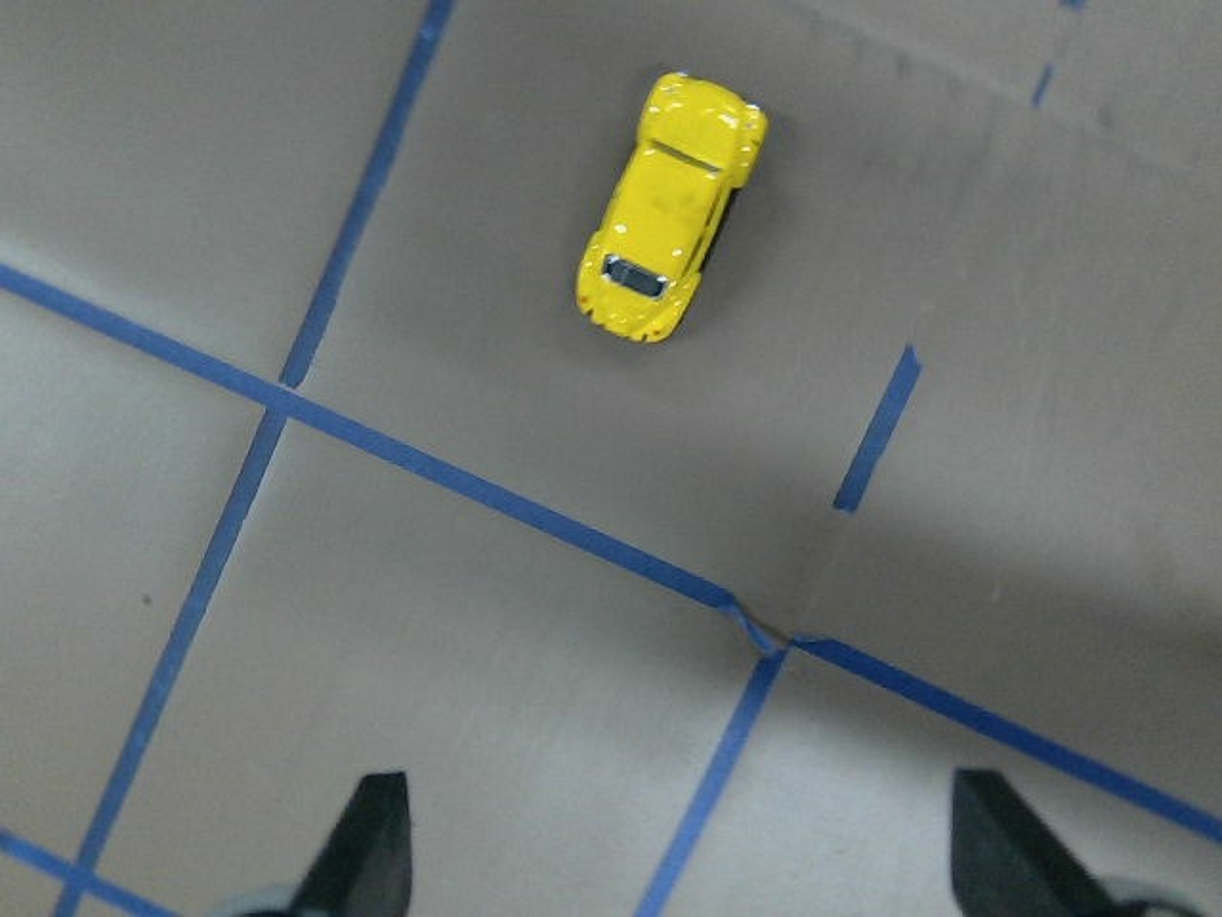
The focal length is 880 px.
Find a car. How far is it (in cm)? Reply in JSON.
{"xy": [694, 157], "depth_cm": 35.2}
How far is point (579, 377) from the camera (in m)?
0.383
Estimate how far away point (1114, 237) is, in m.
0.371
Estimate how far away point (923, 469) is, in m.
0.379
